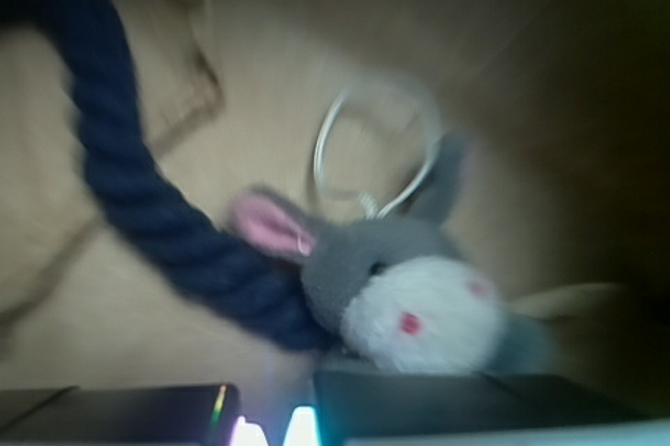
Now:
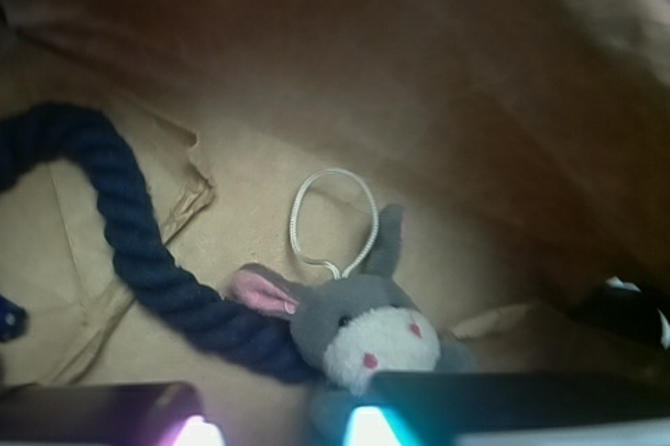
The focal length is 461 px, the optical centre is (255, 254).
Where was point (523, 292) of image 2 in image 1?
[600, 272]
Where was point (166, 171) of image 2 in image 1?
[161, 55]
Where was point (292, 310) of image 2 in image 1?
[307, 250]
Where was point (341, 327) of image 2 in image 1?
[373, 275]
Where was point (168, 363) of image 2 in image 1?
[141, 307]
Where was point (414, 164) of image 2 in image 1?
[489, 87]
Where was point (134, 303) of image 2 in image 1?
[100, 221]
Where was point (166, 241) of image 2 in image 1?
[149, 141]
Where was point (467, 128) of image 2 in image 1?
[571, 41]
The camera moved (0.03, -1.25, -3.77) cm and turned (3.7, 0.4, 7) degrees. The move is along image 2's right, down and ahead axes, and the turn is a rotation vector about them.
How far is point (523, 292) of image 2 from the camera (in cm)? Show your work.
In image 1: (600, 272)
Lens distortion: too large to triangulate
Depth ~ 16.3 cm
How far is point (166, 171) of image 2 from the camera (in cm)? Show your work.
In image 1: (161, 55)
Lens distortion: small
Without the rotation = (161, 55) rotated by (-3.7, -0.4, -7) degrees = (139, 102)
Parallax in y = 102 - 171 = -69 px
Pixels from centre = 102 - 254 = -152 px
Depth = (focal length * move down - pixels from centre * move ahead) / parallax = (461 * (-1.25) - (-152) * (-3.77)) / (-69) = (-576.25 - 573.04) / (-69) = -1149.29 / (-69) = 16.7 cm
